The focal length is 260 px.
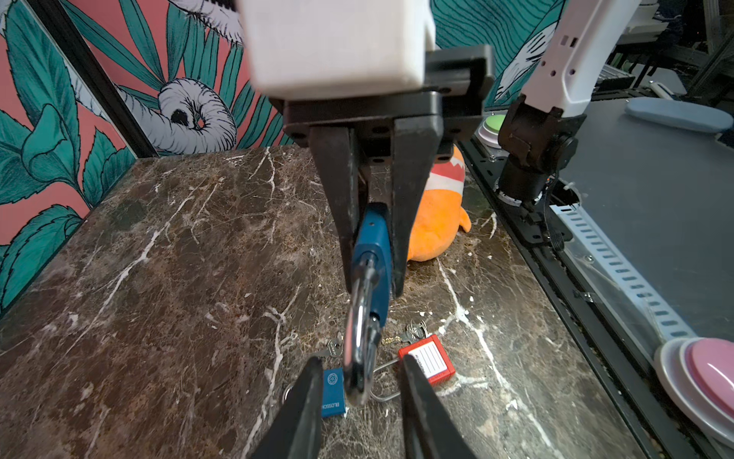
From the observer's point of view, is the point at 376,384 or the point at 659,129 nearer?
the point at 376,384

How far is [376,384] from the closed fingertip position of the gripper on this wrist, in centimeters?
20.4

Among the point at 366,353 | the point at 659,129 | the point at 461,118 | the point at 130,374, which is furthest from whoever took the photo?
the point at 659,129

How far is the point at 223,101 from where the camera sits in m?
0.59

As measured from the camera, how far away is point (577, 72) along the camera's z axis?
0.936 ft

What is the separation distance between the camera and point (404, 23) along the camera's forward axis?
42 millimetres

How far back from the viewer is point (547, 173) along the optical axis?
358mm

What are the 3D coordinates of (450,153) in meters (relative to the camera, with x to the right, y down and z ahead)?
(0.053, -0.037, 0.151)

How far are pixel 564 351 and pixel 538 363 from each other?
3.4 cm

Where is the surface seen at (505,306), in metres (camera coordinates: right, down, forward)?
(0.179, 0.098, 0.314)

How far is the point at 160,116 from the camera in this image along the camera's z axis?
601mm

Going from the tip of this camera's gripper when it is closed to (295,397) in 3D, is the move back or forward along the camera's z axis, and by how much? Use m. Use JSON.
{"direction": "back", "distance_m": 0.022}

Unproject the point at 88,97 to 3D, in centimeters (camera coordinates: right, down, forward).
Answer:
(-55.3, -23.6, 52.5)

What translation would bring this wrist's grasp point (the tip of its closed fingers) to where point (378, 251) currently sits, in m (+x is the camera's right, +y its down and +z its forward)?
(0.008, -0.040, 0.009)

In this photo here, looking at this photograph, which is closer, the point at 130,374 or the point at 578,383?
the point at 578,383

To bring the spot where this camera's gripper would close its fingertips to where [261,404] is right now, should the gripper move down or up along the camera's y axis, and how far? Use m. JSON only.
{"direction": "down", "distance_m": 0.122}

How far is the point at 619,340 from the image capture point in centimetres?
28.4

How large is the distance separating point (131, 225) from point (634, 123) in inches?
40.58

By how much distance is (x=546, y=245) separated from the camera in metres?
0.37

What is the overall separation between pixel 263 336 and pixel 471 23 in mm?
667

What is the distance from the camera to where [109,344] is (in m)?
0.31

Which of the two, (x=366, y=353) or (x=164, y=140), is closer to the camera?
(x=366, y=353)

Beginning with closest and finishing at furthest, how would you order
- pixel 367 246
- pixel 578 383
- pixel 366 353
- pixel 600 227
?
pixel 366 353
pixel 367 246
pixel 578 383
pixel 600 227

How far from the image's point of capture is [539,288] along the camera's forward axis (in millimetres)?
328

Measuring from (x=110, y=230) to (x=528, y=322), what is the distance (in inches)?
25.35

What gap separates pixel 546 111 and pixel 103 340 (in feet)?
1.97

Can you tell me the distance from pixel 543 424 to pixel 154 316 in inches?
17.61
